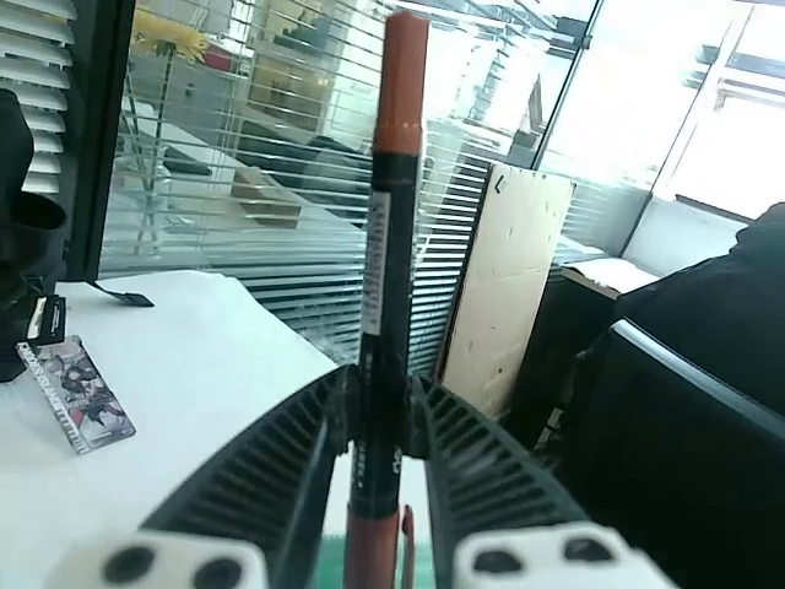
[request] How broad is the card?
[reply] 4.2 cm
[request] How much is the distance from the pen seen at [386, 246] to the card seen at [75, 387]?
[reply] 40.5 cm
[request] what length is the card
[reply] 9.2 cm
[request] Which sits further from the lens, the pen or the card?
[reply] the card
